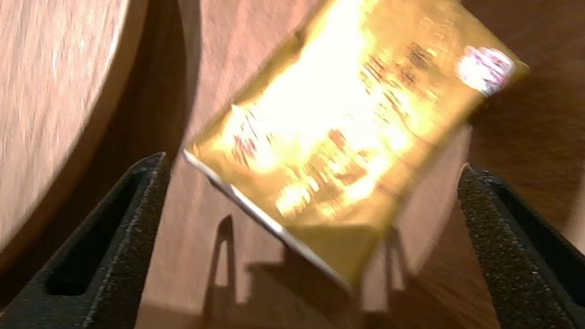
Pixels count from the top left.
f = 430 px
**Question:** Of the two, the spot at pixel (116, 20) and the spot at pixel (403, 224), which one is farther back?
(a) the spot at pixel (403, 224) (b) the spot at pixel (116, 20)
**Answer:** a

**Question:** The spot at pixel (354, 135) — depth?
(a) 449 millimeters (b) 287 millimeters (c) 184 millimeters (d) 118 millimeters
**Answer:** c

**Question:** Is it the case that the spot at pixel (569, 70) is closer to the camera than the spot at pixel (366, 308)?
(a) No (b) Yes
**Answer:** b

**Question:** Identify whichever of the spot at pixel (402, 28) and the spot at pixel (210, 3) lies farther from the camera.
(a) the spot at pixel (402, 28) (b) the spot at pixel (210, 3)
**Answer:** b

